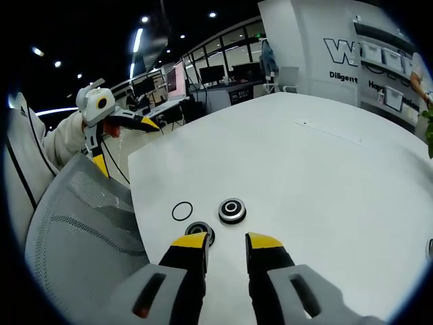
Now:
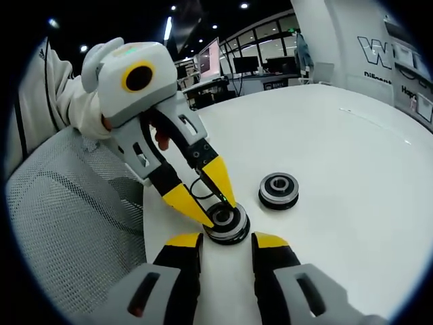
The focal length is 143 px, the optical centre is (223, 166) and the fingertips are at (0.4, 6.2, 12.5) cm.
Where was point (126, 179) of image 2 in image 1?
[115, 208]
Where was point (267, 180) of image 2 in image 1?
[223, 204]
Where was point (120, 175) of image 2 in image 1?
[108, 204]
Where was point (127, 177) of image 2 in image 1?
[115, 206]
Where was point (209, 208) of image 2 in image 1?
[187, 228]
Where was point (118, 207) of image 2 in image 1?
[114, 233]
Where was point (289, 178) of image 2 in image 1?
[238, 202]
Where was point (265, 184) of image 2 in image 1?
[222, 207]
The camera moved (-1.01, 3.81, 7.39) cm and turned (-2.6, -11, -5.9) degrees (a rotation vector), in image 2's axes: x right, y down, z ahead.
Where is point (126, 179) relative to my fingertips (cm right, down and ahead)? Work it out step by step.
Match in image 1: (115, 208)
Lens distortion: too large to triangulate
Estimated depth ≈ 24.1 cm
Right of the camera ≈ -19.4 cm
Down from the camera ≈ 2.6 cm
From the fingertips = (right, down, depth) - fingertips = (-19.4, 2.6, 24.1) - (0.4, 6.2, 12.5) = (-19.8, -3.6, 11.6) cm
Between the fingers? no
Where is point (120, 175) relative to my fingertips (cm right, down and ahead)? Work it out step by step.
Match in image 1: (108, 204)
Lens distortion: too large to triangulate
Estimated depth ≈ 23.1 cm
Right of the camera ≈ -20.5 cm
Down from the camera ≈ 1.9 cm
From the fingertips = (right, down, depth) - fingertips = (-20.5, 1.9, 23.1) - (0.4, 6.2, 12.5) = (-20.9, -4.3, 10.6) cm
Between the fingers? no
